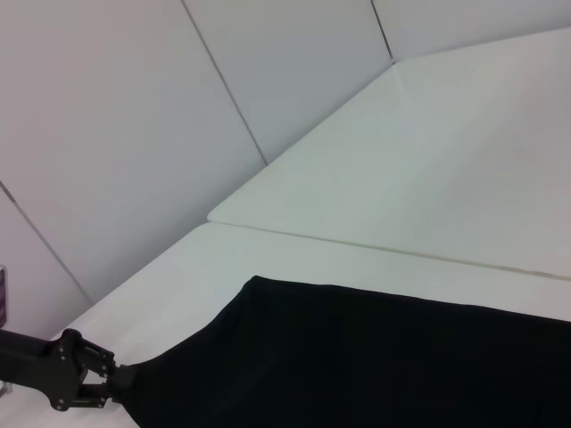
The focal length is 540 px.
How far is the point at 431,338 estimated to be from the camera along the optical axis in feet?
1.474

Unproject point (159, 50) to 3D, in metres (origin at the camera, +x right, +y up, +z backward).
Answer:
(-0.215, 0.271, -0.890)

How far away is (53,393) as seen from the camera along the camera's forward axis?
0.545 metres

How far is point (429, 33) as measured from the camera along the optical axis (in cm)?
110.3

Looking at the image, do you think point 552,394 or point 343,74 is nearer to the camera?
point 552,394

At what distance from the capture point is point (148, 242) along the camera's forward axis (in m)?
0.920

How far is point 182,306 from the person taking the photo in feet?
2.263

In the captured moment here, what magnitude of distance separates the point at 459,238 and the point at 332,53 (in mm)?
658

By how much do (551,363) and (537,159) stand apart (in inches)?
12.01

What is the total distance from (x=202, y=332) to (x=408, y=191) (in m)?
0.306

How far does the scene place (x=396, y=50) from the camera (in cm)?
117.7

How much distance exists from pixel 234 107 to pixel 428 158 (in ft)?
1.316

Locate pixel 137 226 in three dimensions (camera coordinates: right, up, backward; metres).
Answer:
(-0.256, -0.017, -0.906)

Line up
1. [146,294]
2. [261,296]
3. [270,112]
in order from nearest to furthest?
[261,296], [146,294], [270,112]

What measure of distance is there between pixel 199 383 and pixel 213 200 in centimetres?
49.5

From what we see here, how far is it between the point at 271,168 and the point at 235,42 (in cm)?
23.2

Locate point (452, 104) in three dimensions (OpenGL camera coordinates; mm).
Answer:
(256, 176, -863)

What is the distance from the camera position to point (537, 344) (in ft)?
1.307

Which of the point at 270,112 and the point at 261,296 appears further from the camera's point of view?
the point at 270,112

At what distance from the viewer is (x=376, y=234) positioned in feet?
2.068

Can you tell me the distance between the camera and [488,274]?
488 mm

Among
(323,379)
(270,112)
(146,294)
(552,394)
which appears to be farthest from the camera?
(270,112)

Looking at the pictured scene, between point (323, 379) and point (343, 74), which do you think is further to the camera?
point (343, 74)
